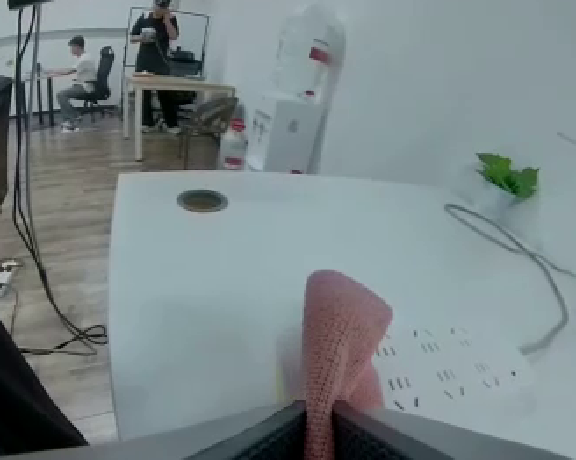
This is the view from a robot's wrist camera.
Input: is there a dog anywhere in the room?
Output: no, there's no dog in view.
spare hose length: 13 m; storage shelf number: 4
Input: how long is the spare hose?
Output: 13 m
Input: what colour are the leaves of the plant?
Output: the leaves are green.
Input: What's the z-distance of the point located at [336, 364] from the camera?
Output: 0.097 m
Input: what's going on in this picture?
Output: a gripper is holding a pink cloth over a white table with a power strip and a small plant on it, while two people are in the background of the room.
